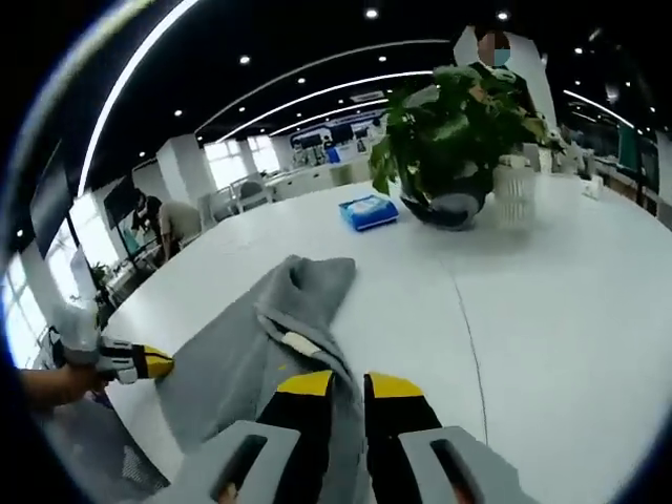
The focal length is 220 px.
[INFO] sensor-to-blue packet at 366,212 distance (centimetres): 48.5
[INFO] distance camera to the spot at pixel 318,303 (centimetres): 24.7
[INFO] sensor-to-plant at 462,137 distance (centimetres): 24.8
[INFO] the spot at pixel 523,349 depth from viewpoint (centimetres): 15.4
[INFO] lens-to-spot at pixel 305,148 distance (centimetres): 528.3
